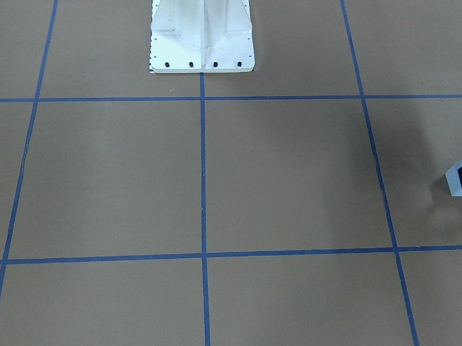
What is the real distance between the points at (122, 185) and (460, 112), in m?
0.843
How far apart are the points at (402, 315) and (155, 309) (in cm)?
48.4
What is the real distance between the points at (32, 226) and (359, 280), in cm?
68.1
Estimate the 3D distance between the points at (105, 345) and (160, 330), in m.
0.102
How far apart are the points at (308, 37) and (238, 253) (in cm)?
64.3
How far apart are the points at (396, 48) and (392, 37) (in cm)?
3.8
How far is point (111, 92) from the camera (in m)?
0.997
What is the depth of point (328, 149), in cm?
96.0
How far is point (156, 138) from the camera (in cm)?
94.2
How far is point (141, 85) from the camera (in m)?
1.009
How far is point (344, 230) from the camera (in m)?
0.875
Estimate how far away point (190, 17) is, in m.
0.962
